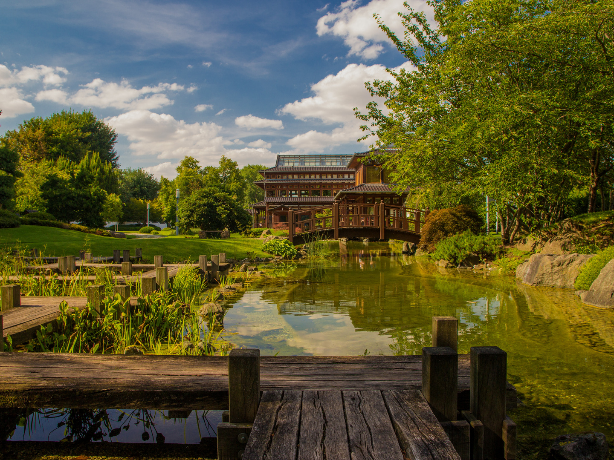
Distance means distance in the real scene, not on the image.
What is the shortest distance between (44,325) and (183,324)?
60.4 inches

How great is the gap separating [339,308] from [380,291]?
79.6 inches

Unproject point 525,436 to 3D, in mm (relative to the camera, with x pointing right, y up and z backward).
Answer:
(1770, -1670, -3062)

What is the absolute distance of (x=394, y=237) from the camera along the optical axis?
58.0 feet

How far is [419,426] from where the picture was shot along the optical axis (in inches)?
79.3

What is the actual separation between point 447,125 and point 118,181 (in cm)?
4767

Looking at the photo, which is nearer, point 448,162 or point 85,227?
point 448,162

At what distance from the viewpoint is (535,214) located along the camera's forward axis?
41.8ft

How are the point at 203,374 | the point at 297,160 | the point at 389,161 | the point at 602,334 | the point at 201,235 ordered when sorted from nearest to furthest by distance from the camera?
1. the point at 203,374
2. the point at 602,334
3. the point at 389,161
4. the point at 201,235
5. the point at 297,160

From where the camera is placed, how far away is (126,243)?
48.6 feet

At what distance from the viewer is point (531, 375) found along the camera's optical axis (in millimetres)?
4231

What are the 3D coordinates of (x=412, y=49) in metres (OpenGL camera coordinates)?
(4.19, 7.22, -15.13)

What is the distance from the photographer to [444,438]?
190 cm

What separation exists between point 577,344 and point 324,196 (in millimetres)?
35997

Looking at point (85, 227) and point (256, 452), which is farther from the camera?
point (85, 227)

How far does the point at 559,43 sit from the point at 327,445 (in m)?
10.8

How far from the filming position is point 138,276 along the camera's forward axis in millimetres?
6651

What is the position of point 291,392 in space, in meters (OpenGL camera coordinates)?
(-0.10, -1.04, -2.42)

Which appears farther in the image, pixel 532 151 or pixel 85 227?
pixel 85 227

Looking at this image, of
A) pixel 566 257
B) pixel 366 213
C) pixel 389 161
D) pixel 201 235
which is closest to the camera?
pixel 566 257

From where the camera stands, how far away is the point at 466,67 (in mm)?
11438

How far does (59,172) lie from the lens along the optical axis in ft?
91.7

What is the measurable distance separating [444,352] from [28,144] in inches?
2037
